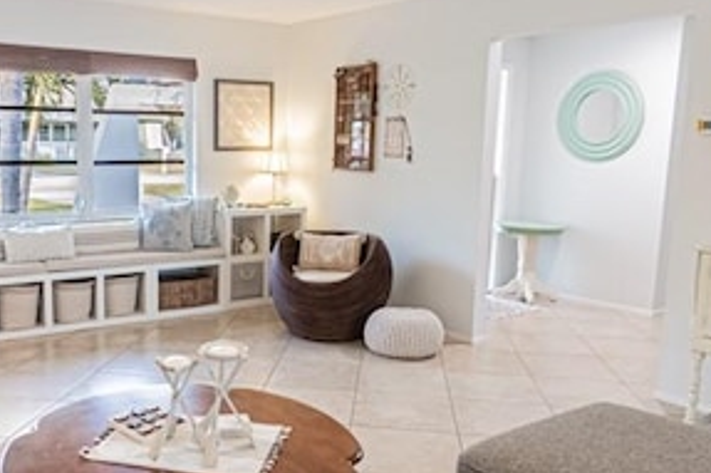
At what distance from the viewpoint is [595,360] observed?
4774 mm

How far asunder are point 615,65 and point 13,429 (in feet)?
17.4

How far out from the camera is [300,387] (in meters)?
3.94

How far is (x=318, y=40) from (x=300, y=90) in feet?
1.48

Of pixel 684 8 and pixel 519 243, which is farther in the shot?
pixel 519 243

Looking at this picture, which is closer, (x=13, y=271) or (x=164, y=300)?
(x=13, y=271)

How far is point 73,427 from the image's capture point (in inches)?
80.9

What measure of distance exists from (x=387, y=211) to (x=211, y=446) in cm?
377

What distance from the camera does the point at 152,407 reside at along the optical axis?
7.31ft

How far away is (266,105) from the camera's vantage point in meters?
6.22

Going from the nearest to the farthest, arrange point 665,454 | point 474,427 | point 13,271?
1. point 665,454
2. point 474,427
3. point 13,271

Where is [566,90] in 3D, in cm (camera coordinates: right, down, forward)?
(179, -127, 654)

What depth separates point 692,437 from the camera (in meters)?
2.15

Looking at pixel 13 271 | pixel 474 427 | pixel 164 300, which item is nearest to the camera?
pixel 474 427

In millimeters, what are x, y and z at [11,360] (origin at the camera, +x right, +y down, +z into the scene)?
(-2138, 766, 4159)

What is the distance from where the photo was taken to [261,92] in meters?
6.16

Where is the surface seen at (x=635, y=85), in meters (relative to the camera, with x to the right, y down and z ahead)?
(2.20, -1.21, 6.08)

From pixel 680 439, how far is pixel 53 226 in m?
4.32

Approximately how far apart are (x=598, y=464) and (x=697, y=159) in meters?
2.37

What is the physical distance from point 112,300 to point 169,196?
107 cm

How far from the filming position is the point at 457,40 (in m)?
4.92

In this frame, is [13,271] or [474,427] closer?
[474,427]

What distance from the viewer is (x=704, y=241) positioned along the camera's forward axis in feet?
12.5
